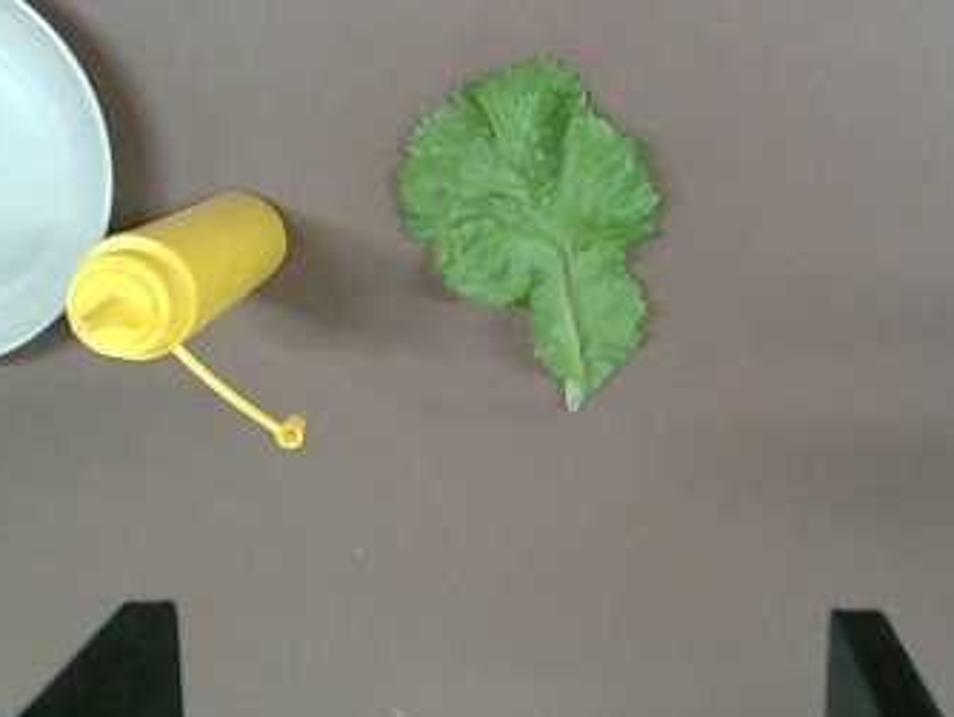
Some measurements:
Prompt: Determine whether the lettuce leaf at pixel column 526, row 192 or the yellow squeeze bottle at pixel column 164, row 278 is closer to the gripper's fingertip.
Response: The yellow squeeze bottle.

